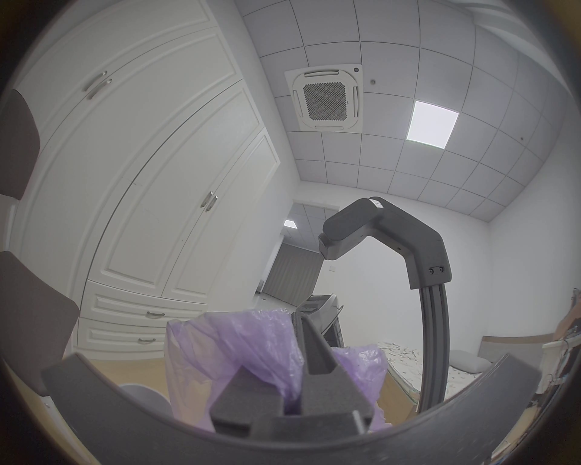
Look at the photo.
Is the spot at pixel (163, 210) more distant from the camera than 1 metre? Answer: No
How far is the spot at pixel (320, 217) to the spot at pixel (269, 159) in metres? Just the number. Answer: 3.29
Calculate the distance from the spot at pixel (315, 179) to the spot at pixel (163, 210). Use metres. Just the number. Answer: 2.93
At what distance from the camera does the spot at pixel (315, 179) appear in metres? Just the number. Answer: 3.13
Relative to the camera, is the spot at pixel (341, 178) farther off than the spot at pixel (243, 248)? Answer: Yes
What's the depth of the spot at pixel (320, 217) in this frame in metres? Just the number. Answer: 4.36
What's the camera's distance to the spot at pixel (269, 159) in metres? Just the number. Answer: 1.24
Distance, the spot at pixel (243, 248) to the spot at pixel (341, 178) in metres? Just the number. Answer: 2.15
